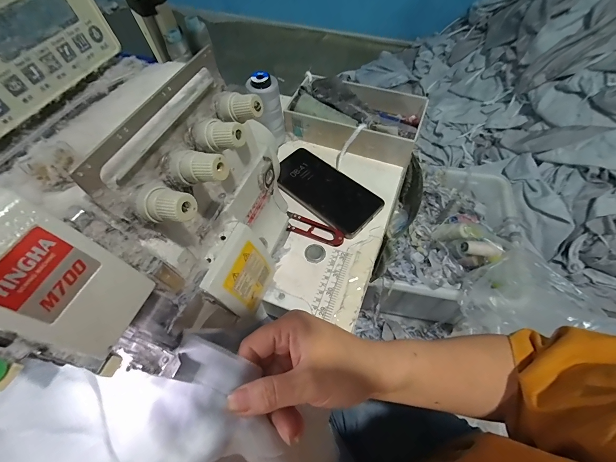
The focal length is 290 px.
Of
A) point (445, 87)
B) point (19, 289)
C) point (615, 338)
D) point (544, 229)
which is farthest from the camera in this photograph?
point (445, 87)

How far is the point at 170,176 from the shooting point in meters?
0.189

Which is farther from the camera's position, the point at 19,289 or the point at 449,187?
the point at 449,187

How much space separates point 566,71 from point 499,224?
0.879 m

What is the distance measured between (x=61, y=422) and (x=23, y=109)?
0.206 meters

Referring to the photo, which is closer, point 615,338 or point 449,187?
point 615,338

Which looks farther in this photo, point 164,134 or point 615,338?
point 615,338

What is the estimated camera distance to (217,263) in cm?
25.3

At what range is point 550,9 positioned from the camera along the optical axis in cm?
129.0

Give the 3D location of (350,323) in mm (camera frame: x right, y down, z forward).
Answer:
(48, 105, 328)

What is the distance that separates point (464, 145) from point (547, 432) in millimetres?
1611

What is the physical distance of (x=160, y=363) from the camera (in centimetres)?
20.7

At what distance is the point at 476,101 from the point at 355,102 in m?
1.477

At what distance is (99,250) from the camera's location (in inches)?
5.69

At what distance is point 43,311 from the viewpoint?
4.98 inches

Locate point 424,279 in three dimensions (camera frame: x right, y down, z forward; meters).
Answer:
(0.329, 0.135, 0.815)

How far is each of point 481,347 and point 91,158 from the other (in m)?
0.354

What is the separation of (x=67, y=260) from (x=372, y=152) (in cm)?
40.9

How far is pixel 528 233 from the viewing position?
4.109 ft

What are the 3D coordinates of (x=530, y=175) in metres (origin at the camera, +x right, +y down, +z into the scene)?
(0.982, -0.243, 1.278)

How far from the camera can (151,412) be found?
190 mm

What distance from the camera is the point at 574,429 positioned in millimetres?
212

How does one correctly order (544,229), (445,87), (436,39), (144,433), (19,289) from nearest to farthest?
(19,289) < (144,433) < (544,229) < (445,87) < (436,39)
